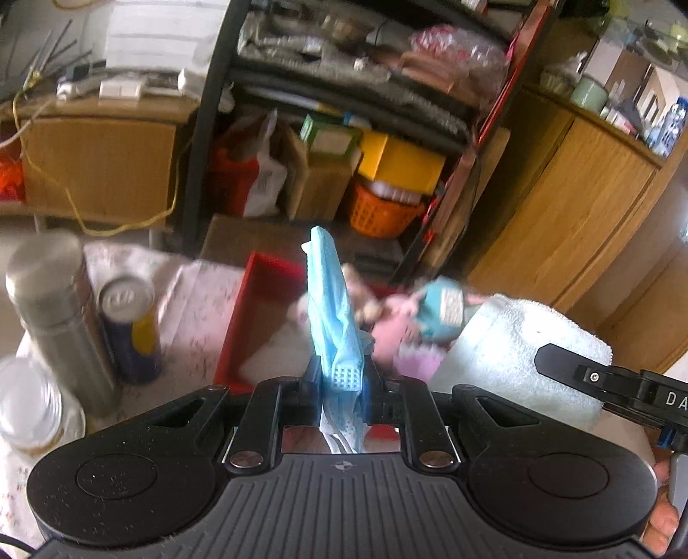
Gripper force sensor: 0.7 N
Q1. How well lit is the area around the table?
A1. The table area is brightly and clearly lit.

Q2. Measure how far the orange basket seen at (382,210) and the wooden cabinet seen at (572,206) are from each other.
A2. about 507 mm

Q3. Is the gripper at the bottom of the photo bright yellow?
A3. No, it's black.

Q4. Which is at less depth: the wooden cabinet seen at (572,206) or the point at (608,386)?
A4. the point at (608,386)

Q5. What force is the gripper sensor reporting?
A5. The gripper force sensor reports 0.7 N.

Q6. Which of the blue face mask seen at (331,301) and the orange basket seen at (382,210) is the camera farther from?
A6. the orange basket

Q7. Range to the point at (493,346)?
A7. about 167 mm

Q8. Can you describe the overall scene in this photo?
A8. A black gripper holds a crumpled light-blue item above a table with a patterned cloth, where a red box of soft toys sits near a metal flask and a drink can. Behind the table are cluttered black shelves, wooden furniture and assorted boxes. A second black tool at the right holds a white cloth-like item.

